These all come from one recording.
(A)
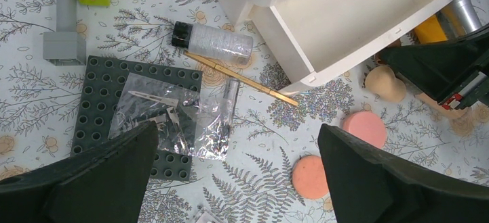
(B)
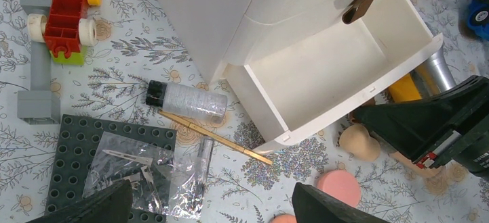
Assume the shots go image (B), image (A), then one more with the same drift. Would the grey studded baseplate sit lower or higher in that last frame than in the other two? Higher
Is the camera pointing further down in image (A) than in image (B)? Yes
